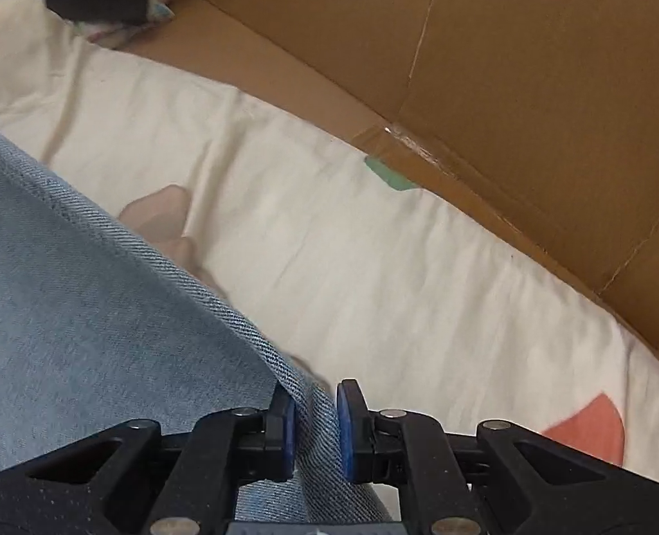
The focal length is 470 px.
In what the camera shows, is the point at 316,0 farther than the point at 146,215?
Yes

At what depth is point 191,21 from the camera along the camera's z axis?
45.5cm

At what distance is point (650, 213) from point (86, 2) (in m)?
0.52

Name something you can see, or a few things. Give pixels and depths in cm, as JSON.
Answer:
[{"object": "cream bedsheet", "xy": [325, 241], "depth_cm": 28.8}, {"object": "cardboard box wall", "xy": [550, 87], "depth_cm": 25.6}]

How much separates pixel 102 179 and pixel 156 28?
245mm

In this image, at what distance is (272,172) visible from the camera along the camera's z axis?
0.31 metres

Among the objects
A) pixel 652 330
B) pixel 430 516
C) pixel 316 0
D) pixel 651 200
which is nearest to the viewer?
pixel 430 516

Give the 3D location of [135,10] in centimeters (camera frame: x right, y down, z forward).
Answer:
(-19.8, -26.6, 41.6)

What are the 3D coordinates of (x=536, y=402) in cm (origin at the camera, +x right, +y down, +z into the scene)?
(11.6, 7.5, 24.4)

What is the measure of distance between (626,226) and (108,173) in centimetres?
33.9

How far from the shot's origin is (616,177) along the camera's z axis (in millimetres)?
248

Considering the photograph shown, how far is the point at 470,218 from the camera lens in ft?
1.03

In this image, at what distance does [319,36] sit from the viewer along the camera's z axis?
0.39 m

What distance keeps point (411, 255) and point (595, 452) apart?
160 millimetres

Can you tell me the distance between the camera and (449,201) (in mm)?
329

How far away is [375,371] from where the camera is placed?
9.71 inches

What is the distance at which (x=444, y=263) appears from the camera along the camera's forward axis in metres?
0.29

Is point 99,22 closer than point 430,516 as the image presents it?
No
